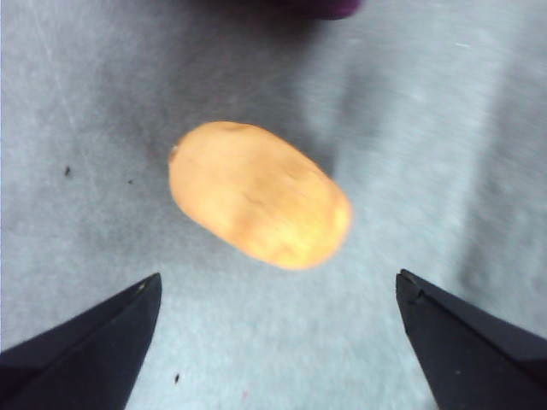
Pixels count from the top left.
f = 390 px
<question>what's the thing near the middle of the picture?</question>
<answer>an orange, potato-shaped object</answer>
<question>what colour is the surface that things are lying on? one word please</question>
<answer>grey</answer>
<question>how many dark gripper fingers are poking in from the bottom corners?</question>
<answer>there are two gripper fingers.</answer>
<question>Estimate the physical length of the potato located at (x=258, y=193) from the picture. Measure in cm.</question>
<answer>9.2 cm</answer>
